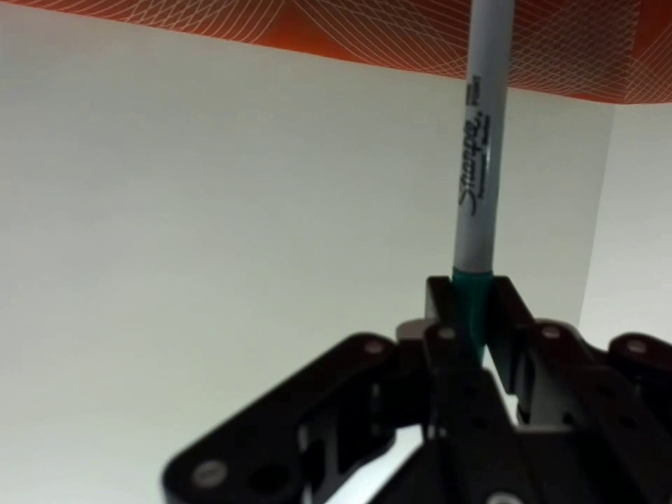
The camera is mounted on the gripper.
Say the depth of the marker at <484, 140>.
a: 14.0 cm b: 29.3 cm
a
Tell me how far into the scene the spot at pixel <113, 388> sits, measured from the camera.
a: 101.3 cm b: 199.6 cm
a
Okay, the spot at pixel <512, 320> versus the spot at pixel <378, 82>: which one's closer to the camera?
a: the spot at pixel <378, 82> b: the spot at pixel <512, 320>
b
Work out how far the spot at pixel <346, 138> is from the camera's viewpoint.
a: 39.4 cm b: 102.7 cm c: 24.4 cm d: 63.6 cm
b
